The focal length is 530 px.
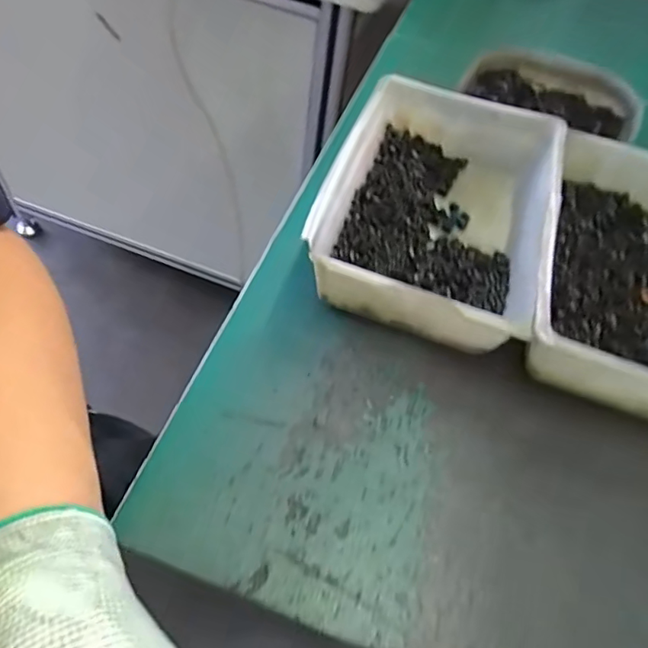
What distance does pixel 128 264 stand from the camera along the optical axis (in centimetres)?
123.9

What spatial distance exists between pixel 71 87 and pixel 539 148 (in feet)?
2.676

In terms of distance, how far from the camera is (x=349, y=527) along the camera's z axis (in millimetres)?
267

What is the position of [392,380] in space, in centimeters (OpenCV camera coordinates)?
(4.0, 3.4, 31.5)

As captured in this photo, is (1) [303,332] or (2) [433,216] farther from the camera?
(2) [433,216]

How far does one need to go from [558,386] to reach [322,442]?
143 millimetres

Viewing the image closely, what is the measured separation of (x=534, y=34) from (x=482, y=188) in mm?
492

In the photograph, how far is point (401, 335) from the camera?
13.11 inches

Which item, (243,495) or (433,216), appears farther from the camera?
(433,216)

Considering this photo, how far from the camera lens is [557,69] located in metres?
0.472

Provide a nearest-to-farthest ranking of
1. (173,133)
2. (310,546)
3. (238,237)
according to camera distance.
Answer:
(310,546)
(173,133)
(238,237)

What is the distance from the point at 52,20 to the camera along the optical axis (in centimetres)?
81.6

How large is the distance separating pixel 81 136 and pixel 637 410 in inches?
39.10

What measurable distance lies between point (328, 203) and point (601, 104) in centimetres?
30.2

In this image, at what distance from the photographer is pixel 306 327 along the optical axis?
33.5 cm

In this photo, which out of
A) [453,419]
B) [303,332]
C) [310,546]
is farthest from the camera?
[303,332]

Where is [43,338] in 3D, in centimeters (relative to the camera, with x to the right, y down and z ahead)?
(-13.8, 0.7, 26.2)

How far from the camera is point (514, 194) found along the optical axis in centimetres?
39.7

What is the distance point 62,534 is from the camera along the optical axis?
177 mm

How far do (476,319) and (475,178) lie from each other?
18.1 centimetres

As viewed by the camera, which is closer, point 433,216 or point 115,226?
point 433,216

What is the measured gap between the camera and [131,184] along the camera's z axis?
40.46 inches

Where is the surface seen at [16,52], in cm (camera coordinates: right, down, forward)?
(-50.7, -44.8, 88.0)
